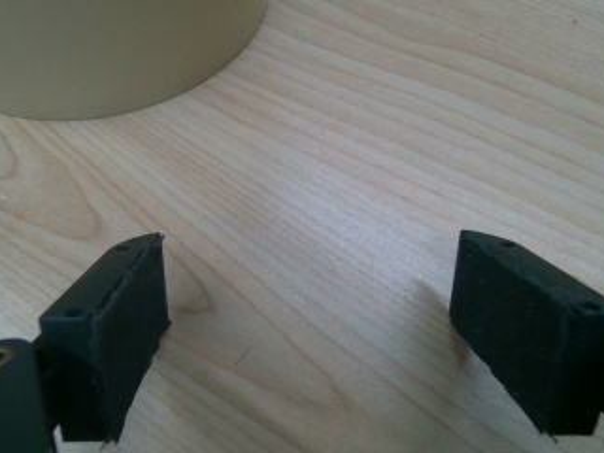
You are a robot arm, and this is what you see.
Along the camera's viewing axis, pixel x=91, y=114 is 0.127 metres out.
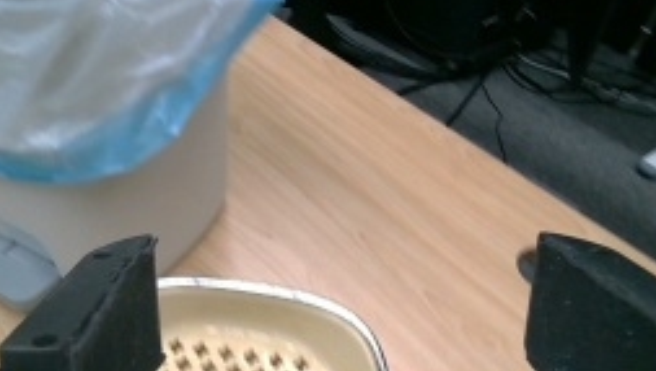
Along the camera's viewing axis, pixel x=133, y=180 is 0.340 metres out.
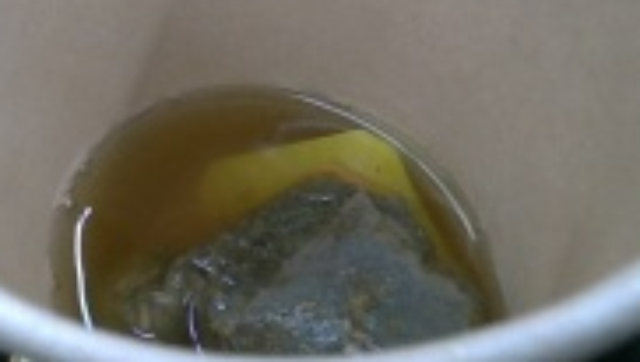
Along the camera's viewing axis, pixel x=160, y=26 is 0.124 metres out.
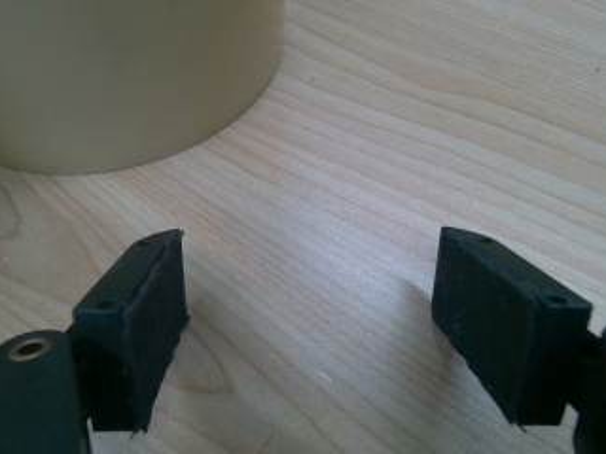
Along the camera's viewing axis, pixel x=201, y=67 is 0.111 metres out.
